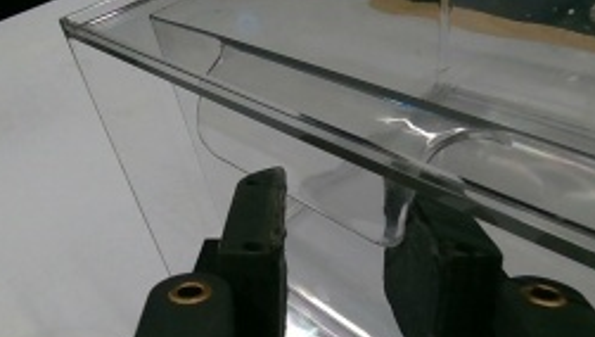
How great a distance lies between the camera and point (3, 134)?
1.104ft

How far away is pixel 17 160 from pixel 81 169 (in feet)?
0.166

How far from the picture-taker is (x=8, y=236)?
9.94 inches

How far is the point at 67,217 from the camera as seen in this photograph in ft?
0.849

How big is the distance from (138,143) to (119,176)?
0.456ft

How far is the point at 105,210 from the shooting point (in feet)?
0.851

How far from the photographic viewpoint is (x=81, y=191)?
0.274 metres

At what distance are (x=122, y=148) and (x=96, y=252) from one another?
9.6 cm

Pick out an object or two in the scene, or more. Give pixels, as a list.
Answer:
- box [456,136]

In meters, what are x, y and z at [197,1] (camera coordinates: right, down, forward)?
(-0.031, -0.051, 0.162)

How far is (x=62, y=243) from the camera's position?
0.243m

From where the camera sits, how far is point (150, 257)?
8.98 inches

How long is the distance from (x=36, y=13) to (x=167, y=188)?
1.517 ft

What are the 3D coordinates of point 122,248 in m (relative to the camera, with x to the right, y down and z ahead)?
(-0.081, 0.037, 0.235)

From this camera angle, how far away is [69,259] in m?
0.233
